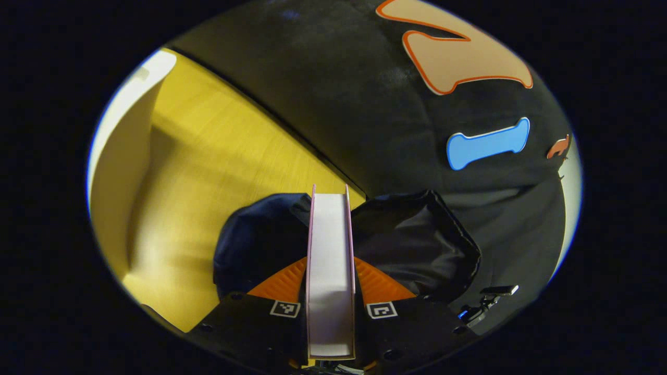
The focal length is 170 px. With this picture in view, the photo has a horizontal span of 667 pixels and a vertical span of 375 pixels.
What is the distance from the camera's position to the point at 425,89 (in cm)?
19.1

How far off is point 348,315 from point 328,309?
0.050ft

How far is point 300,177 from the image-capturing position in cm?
39.0

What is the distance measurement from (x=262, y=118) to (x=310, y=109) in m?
0.119

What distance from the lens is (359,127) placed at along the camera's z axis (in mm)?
305

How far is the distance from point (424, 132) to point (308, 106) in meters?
0.236

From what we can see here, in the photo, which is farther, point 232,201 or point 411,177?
point 411,177

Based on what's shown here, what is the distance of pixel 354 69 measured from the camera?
18.5cm

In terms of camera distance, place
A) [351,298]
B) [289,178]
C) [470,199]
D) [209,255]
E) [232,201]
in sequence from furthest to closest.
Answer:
[470,199], [289,178], [232,201], [209,255], [351,298]

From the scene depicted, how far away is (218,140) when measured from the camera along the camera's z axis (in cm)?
23.6

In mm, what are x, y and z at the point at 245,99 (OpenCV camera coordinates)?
(-193, -228, 274)

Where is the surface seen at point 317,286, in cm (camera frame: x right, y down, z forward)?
(-1.2, 7.7, 10.1)

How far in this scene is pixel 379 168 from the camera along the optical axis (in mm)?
422

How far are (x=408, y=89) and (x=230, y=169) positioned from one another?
1.110 ft

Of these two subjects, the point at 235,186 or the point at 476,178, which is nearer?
the point at 235,186

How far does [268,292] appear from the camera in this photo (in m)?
0.080

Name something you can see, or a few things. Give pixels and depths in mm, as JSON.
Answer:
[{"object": "pink-covered book", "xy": [330, 271], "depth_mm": 111}]

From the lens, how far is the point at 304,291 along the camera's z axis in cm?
9.1
